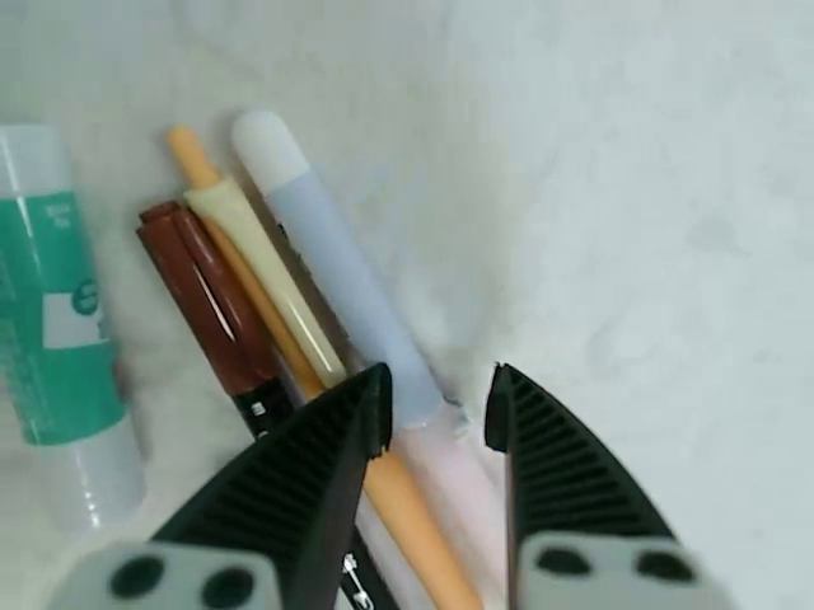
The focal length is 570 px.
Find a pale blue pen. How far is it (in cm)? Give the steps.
Position in the image: (324, 261)
Edge pixels: (249, 112), (428, 422)
Span in the image = √((428 - 249)² + (422 - 112)²) = 358 px
Physical span ≈ 7.8 cm
Depth = focal length · physical span / span in the image = 570 · 7.8 / 358 = 12.4 cm
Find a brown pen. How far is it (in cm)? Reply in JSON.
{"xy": [210, 306], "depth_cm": 12.0}
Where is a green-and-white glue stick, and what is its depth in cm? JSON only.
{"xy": [57, 345], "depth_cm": 11.3}
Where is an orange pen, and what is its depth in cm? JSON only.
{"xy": [261, 299], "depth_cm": 12.2}
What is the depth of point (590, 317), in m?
0.131
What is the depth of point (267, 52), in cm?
11.4
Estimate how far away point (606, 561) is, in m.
0.082
